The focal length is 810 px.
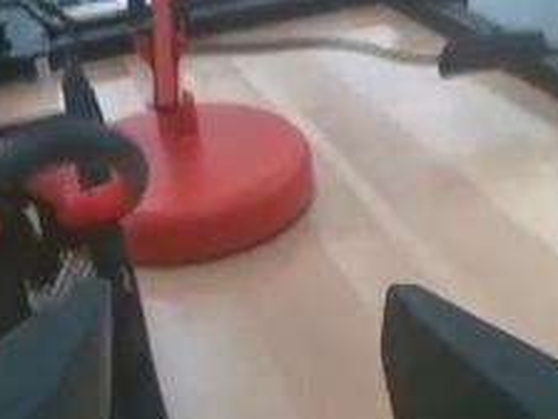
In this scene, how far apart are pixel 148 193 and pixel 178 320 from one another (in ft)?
0.248

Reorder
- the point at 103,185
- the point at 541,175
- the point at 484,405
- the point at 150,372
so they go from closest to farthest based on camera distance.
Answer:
the point at 484,405, the point at 103,185, the point at 150,372, the point at 541,175

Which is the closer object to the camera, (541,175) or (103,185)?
(103,185)

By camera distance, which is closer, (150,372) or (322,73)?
(150,372)

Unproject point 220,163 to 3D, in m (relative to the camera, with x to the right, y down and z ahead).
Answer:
(-0.032, -0.024, 0.428)

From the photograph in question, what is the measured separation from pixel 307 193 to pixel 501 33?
7.15 inches

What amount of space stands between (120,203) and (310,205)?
219mm

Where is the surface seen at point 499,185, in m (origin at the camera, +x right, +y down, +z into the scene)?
(0.113, -0.012, 0.441)

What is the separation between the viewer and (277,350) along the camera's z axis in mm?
339

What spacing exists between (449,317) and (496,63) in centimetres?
44.9

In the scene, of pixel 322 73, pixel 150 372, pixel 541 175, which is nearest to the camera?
pixel 150 372

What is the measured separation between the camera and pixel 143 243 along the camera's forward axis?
392 millimetres

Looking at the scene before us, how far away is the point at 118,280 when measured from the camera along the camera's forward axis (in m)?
0.256

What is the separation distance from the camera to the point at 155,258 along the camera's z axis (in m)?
0.394

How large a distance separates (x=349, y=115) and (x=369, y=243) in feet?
0.494

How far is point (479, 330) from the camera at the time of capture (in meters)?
0.092

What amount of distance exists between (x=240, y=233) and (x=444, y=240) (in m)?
0.097

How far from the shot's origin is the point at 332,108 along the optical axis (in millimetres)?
547

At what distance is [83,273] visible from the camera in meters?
0.250

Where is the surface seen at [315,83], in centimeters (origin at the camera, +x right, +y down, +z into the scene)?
(2.4, -9.0, 58.5)

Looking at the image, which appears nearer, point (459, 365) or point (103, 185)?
point (459, 365)

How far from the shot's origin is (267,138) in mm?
449

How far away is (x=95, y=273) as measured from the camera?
0.823 ft
